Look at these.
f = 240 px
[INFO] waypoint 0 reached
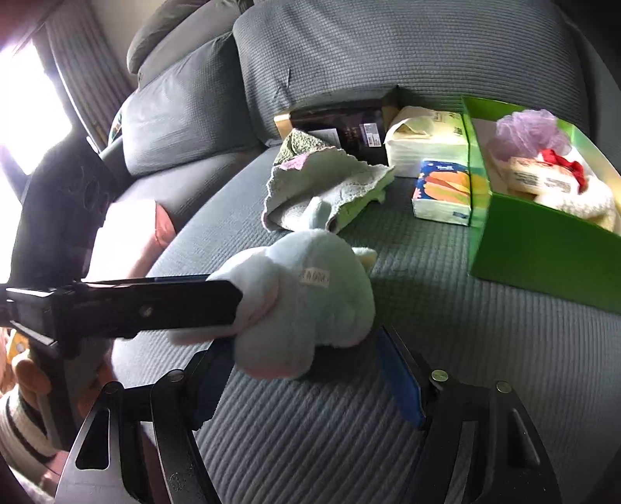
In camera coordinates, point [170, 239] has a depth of 0.35 meters.
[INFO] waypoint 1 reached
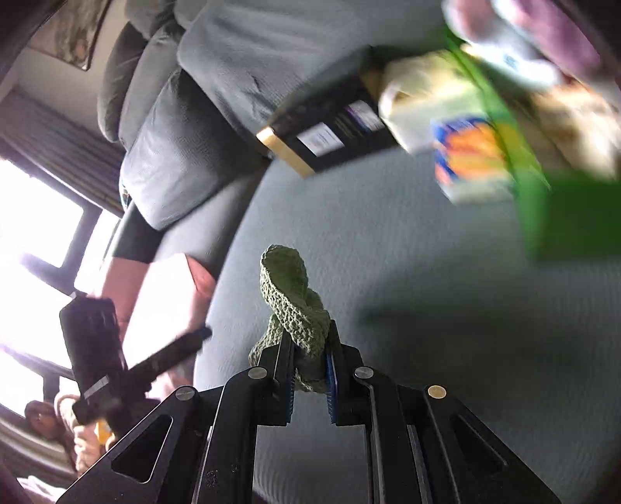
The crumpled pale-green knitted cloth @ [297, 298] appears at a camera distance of 0.11 meters.
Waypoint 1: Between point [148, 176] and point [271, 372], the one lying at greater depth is point [148, 176].
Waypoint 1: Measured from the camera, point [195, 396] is 0.06 meters away.
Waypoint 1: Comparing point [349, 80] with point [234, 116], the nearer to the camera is point [349, 80].
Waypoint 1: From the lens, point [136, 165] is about 0.59 meters away.
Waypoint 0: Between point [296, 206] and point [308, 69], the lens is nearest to point [296, 206].
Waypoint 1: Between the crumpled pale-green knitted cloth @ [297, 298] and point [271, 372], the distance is 0.04 meters.
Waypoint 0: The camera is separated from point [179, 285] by 0.08 meters.
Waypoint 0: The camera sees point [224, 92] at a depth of 0.39 meters.
